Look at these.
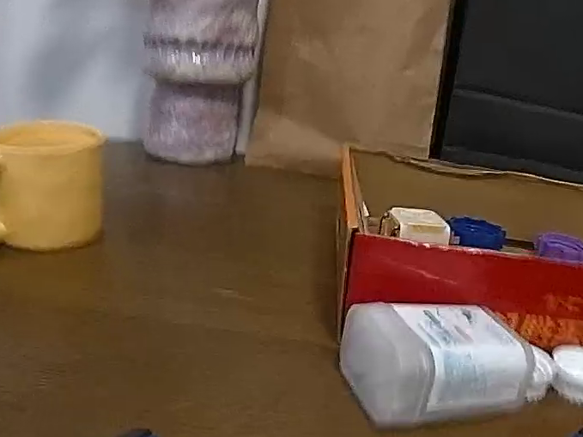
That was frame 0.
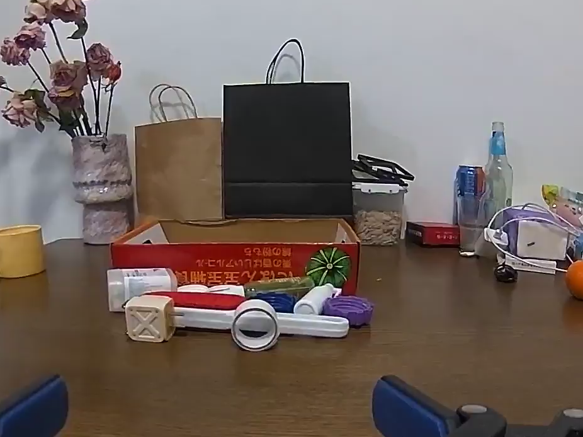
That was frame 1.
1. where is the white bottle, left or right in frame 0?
right
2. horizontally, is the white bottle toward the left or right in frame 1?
left
